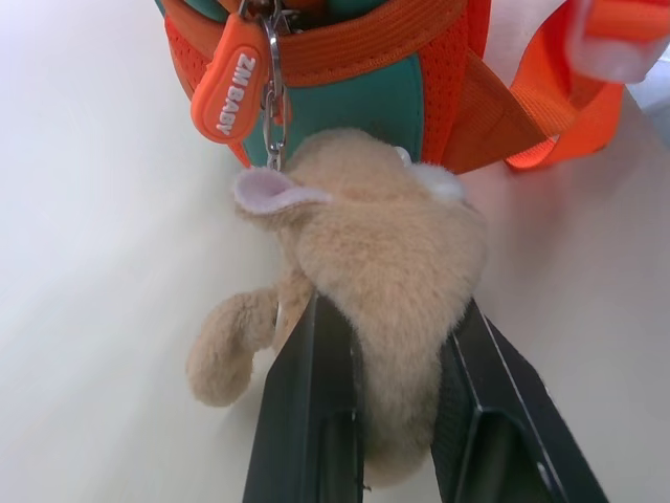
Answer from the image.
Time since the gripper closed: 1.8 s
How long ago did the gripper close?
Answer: The gripper closed 1.8 s ago.
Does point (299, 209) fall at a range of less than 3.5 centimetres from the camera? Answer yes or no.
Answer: No.
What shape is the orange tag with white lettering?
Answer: The tag is a rounded, elongated shape, a bit like a teardrop.
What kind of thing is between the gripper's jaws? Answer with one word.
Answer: Plush
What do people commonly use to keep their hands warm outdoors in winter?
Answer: Gloves or mittens
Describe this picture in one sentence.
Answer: A black gripper holds a tan plush toy that is attached by a metal chain to an orange and green bag on a pale surface.
